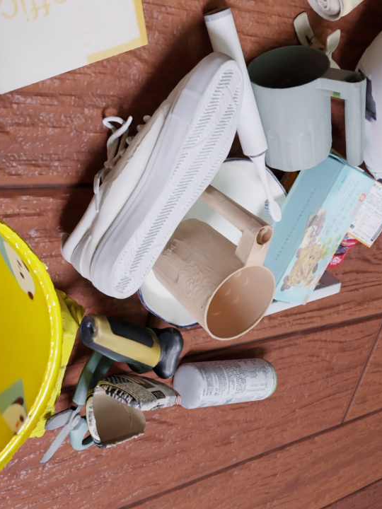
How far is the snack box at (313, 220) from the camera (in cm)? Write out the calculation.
Opposite edges: (351, 165), (274, 301)
True size ≈ 17.9 cm
Size in pixels = √((351 − 274)² + (301 − 165)²) = 156 px
Focal length ≈ 650 px
Distance = focal length × true size ÷ size in pixels = 650 × 17.9 ÷ 156 = 74.6 cm
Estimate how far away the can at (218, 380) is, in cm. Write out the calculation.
Opposite edges: (173, 388), (276, 375)
True size ≈ 13.9 cm
Size in pixels = √((276 − 173)² + (388 − 375)²) = 104 px
Distance = focal length × true size ÷ size in pixels = 650 × 13.9 ÷ 104 = 86.9 cm
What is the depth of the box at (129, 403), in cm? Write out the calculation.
Opposite edges: (85, 401), (179, 401)
True size ≈ 10.2 cm
Size in pixels = 179 − 85 = 94 px
Distance = focal length × true size ÷ size in pixels = 650 × 10.2 ÷ 94 = 70.5 cm
